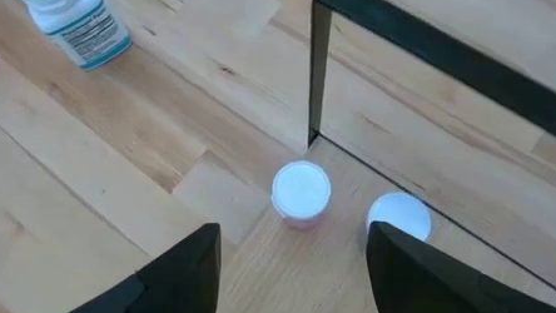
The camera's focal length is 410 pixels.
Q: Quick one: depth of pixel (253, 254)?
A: ~234 millimetres
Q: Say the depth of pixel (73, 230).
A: ~291 millimetres
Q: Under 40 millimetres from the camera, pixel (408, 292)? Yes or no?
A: no
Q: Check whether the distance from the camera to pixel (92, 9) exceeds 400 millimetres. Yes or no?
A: no
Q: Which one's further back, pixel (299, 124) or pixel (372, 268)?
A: pixel (299, 124)
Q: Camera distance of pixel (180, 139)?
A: ~307 millimetres
